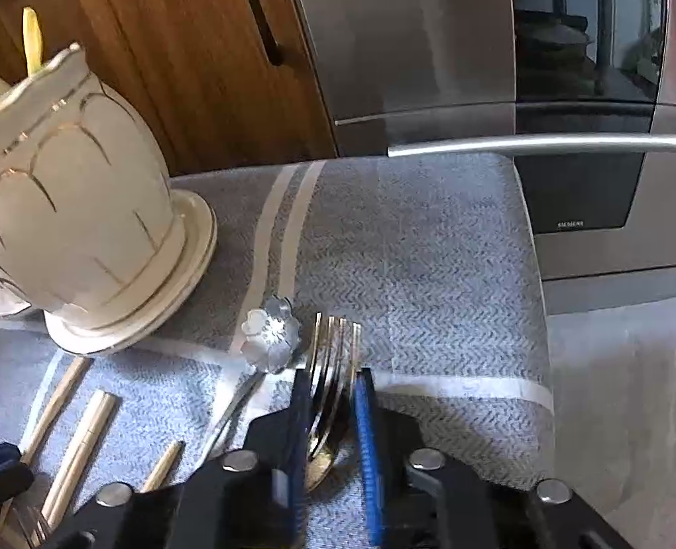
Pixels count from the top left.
Query: quick check: the spot at column 308, row 130 or the gold fork @ column 330, row 373 closer to cam?
Result: Of the gold fork @ column 330, row 373 and the spot at column 308, row 130, the one nearer the lens is the gold fork @ column 330, row 373.
Query: quick check: the spot at column 28, row 161 or the spot at column 365, row 294 closer to cam?
Result: Of the spot at column 365, row 294 and the spot at column 28, row 161, the one nearer the lens is the spot at column 28, row 161.
Query: quick check: the spot at column 76, row 71 or the spot at column 52, row 453 closer to cam?
Result: Of the spot at column 52, row 453 and the spot at column 76, row 71, the one nearer the lens is the spot at column 76, row 71.
